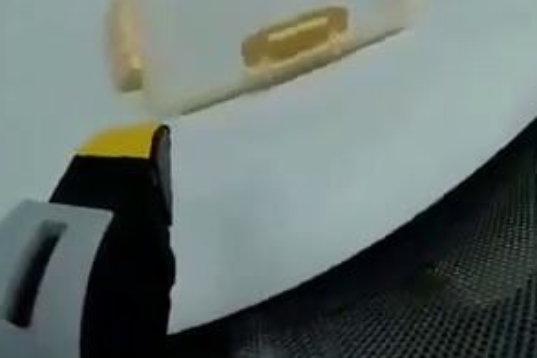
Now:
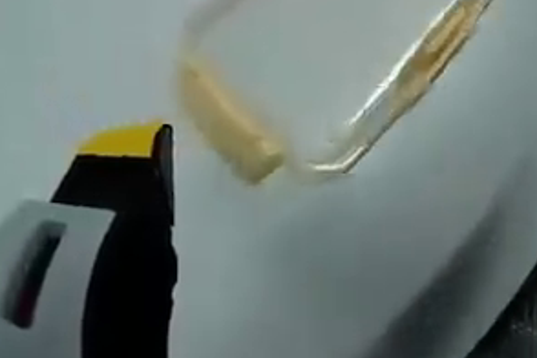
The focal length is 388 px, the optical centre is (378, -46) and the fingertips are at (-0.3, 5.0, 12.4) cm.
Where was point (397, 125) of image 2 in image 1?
[244, 97]
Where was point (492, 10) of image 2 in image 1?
[380, 44]
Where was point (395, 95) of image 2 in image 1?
[249, 72]
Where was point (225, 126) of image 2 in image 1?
[118, 42]
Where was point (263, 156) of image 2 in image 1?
[129, 68]
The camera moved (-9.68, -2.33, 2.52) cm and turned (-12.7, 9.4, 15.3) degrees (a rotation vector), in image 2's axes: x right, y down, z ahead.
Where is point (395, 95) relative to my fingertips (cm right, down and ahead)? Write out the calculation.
Match in image 1: (249, 72)
Lens distortion: noticeable, but triangulation still works here
Corrected for the turn = (249, 72) rotated by (12.7, -9.4, -15.3) degrees = (209, 26)
Disparity in x = 209 - 395 = -186 px
Pixels from centre = 209 - 378 = -169 px
Depth = (focal length * move right - pixels from centre * move ahead) / disparity = (388 * (-9.68) - (-169) * 2.52) / (-186) = (-3755.84 - (-425.88)) / (-186) = -3329.96 / (-186) = 17.9 cm
Right of the camera ≈ 0.8 cm
Down from the camera ≈ 6.8 cm
From the fingertips = (right, down, depth) - fingertips = (0.8, 6.8, 17.9) - (-0.3, 5.0, 12.4) = (1.1, 1.8, 5.5) cm
Is that point where the fingertips would close? no
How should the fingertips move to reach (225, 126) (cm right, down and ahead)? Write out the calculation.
Match in image 1: (118, 42)
Lens distortion: too large to triangulate
Estimated depth ≈ 14.6 cm
Right of the camera ≈ -6.6 cm
Down from the camera ≈ 7.4 cm
From the fingertips = (right, down, depth) - fingertips = (-6.6, 7.4, 14.6) - (-0.3, 5.0, 12.4) = (-6.3, 2.4, 2.2) cm
Is that point where the fingertips would close? no
